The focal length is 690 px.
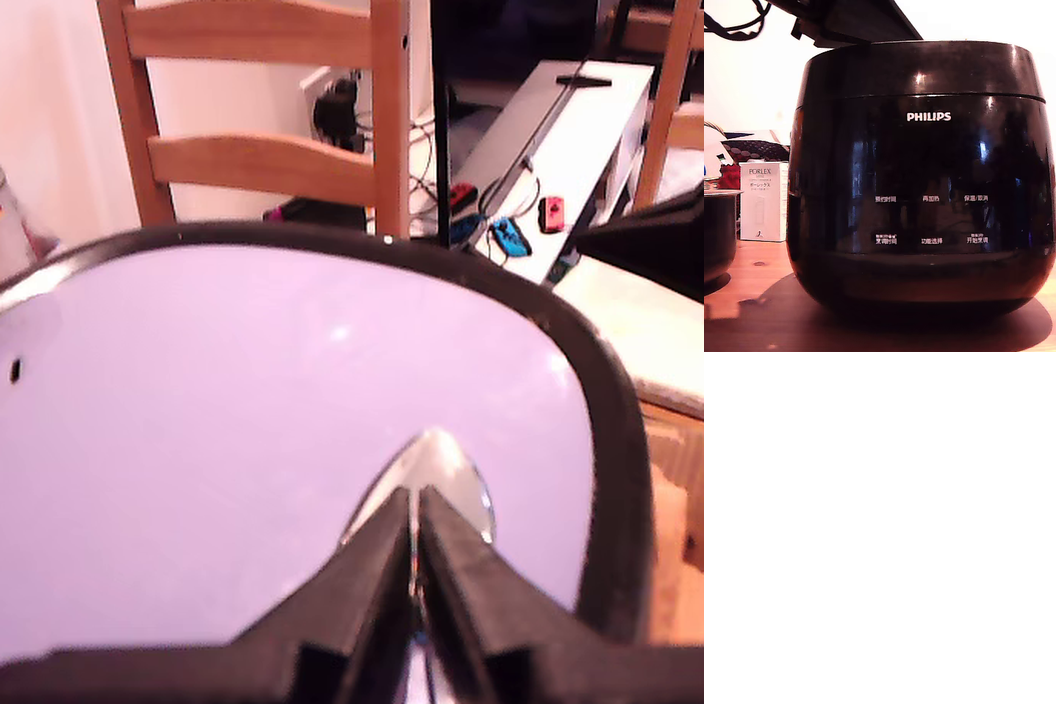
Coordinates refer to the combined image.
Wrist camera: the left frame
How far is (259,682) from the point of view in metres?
0.055

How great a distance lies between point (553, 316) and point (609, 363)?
0.067ft

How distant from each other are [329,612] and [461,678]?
0.019m

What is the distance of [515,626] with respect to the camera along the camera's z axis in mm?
81

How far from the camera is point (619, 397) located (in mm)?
150

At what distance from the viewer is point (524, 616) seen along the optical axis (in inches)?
3.26

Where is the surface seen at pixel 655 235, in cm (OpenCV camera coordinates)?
(13.9, -5.3, 31.4)

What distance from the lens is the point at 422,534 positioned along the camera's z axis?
4.46 inches

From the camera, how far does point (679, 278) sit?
31.8cm

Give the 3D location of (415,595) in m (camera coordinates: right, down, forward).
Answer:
(0.011, 0.042, 0.119)

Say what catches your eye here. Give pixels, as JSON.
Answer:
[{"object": "pale-reflecting lid", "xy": [196, 441]}, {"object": "shiny metal button", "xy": [460, 475]}]

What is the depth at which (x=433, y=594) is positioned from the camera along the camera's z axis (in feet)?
0.352

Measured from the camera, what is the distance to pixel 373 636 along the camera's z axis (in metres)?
0.086
